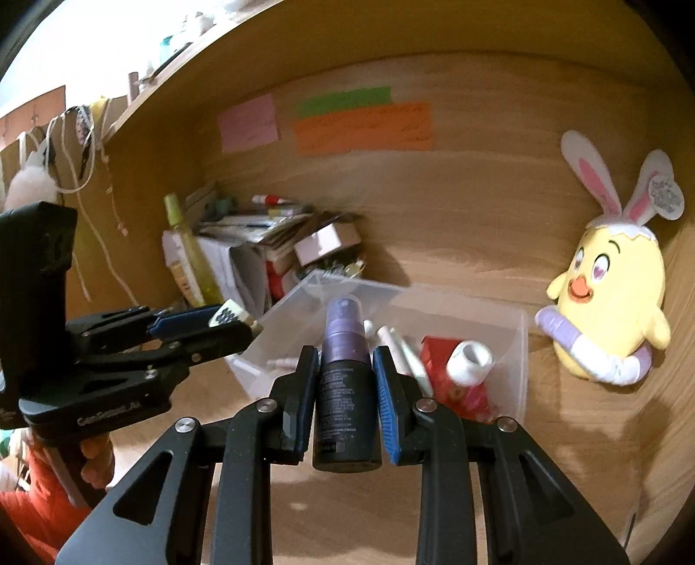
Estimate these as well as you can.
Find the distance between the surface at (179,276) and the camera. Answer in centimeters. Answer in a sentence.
Its depth is about 39.8 centimetres.
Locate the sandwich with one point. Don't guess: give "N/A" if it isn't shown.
N/A
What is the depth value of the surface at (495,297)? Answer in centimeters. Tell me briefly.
Depth: 35.7 centimetres.
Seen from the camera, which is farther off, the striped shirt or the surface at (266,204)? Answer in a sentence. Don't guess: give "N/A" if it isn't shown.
N/A
